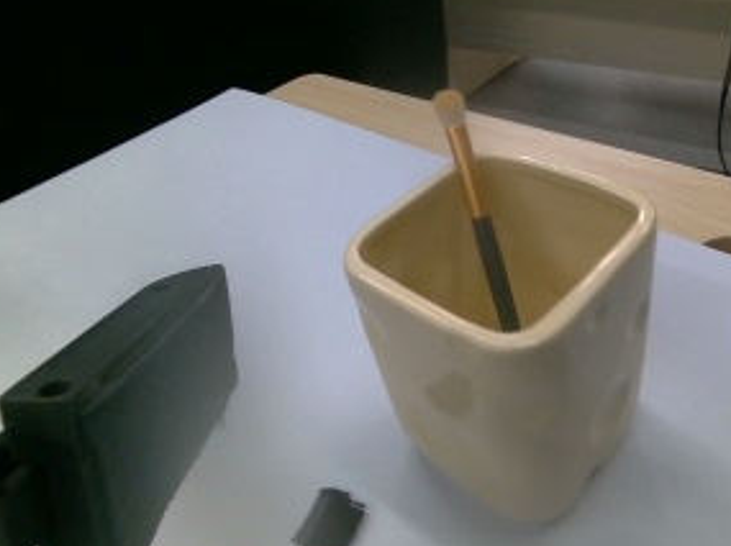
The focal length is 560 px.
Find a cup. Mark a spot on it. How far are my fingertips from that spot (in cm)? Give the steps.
Where the fingertips would meet: at (483, 282), depth: about 11.2 cm
Cup: at (514, 367), depth: about 14.9 cm
Ahead = object depth - fingertip depth = 14.9 - 11.2 = 3.7 cm
Right of the fingertips: about 1.1 cm
Down from the fingertips: about 2.5 cm
Straight-line distance = sqrt(ahead^2 + right^2 + down^2) = sqrt(3.7^2 + 1.1^2 + 2.5^2) = 4.6 cm
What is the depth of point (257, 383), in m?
0.292
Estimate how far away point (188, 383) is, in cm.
7.7
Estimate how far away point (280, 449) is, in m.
0.259
